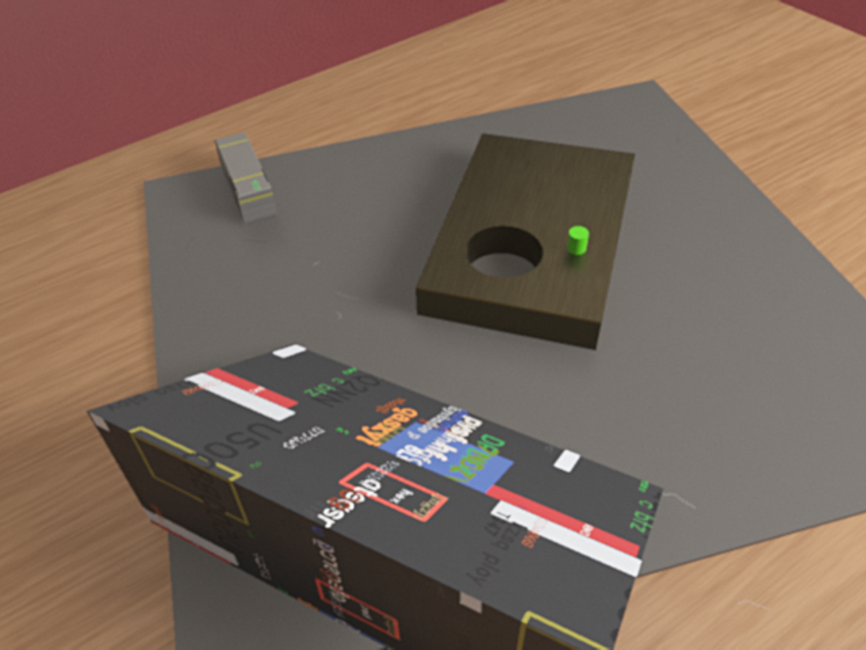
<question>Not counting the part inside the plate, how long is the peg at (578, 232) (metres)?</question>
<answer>0.009 m</answer>
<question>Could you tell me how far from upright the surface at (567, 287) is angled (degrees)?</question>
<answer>90°</answer>
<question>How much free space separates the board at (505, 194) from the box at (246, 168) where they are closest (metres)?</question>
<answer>0.086 m</answer>
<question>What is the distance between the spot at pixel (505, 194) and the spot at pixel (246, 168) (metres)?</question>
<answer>0.127 m</answer>
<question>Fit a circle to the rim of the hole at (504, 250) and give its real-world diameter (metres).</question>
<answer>0.033 m</answer>
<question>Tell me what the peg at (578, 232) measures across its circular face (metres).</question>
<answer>0.008 m</answer>
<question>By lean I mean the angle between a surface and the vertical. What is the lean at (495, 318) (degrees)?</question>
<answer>0°</answer>
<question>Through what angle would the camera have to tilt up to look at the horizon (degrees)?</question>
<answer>48°</answer>
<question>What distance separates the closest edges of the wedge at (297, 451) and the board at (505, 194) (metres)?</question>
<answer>0.037 m</answer>
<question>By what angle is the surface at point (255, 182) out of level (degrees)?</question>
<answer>0°</answer>
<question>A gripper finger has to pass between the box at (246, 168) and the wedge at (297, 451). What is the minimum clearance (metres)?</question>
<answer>0.085 m</answer>
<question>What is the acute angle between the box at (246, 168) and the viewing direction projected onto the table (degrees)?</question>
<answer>22°</answer>
